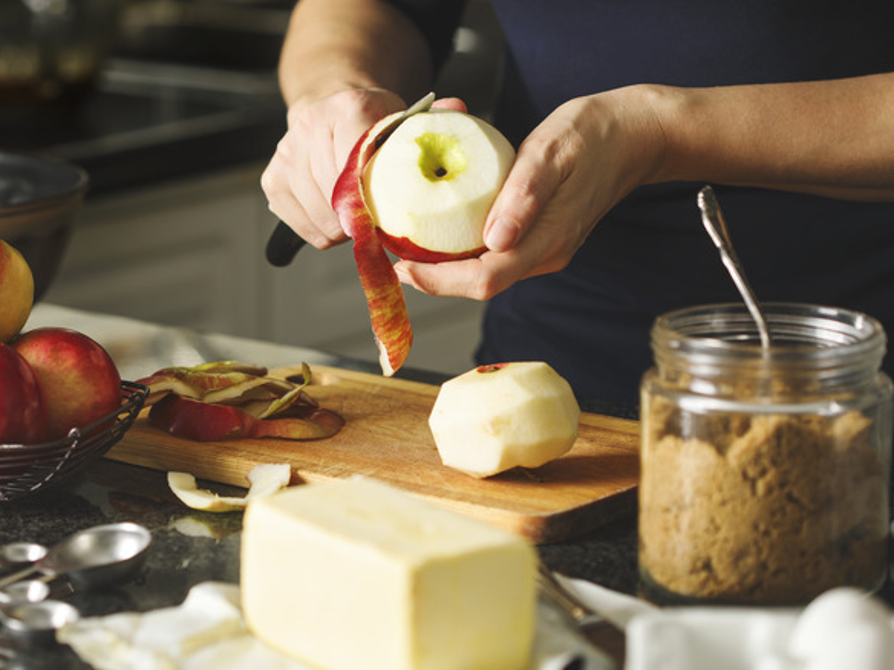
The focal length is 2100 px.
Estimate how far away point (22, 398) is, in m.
1.041
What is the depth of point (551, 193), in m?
1.068
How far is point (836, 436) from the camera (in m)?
0.909
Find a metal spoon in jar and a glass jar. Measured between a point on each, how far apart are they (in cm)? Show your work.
Metal spoon in jar: pixel (730, 259), depth ≈ 96.8 cm
Glass jar: pixel (764, 455), depth ≈ 90.5 cm
Offset across the image ≈ 8.7 cm
Depth offset = 96.8 − 90.5 = 6.3 cm
Total distance = √(offset across the image² + depth offset²) = √(8.7² + 6.3²) = 10.7 cm
